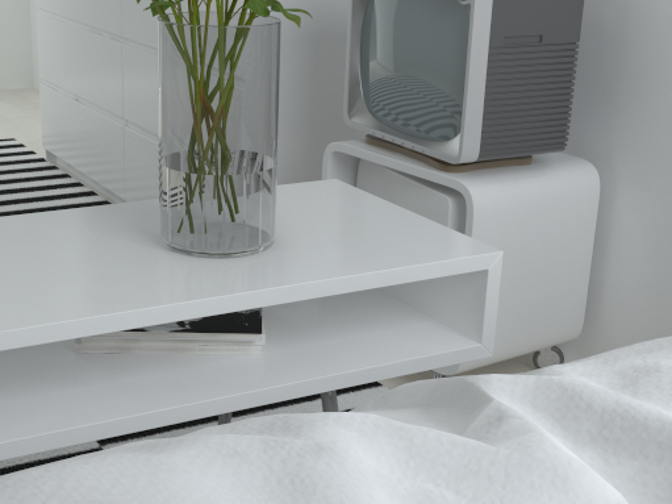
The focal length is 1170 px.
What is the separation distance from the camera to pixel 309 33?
2811 millimetres

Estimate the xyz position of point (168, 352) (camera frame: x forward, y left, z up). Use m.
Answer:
(1.60, 0.23, -0.14)

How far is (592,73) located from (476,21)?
42 centimetres

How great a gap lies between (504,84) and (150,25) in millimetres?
1352

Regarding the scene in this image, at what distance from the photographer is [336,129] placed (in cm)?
293

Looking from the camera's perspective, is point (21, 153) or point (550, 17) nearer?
point (550, 17)

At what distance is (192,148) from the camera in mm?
1523

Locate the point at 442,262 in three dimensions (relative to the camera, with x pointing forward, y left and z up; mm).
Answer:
(1600, -145, -15)

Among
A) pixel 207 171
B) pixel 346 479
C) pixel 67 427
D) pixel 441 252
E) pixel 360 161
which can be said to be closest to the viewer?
pixel 346 479

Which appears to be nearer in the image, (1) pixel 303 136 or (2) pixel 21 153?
(1) pixel 303 136

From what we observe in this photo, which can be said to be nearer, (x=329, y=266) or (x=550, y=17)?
(x=329, y=266)

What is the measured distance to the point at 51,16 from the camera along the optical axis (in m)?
3.94

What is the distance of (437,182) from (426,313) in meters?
0.51

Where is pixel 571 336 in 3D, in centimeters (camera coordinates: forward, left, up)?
(247, -49, -18)

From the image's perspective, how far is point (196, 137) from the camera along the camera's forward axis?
1517 millimetres

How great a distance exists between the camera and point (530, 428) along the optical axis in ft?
1.07

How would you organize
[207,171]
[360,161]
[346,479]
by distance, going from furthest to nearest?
[360,161] → [207,171] → [346,479]

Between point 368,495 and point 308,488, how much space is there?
0.02m

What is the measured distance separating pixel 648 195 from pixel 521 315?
34cm

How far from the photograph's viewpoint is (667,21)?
88.1 inches

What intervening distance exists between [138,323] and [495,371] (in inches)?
51.8

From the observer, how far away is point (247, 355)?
1.60 m

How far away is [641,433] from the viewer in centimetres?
34
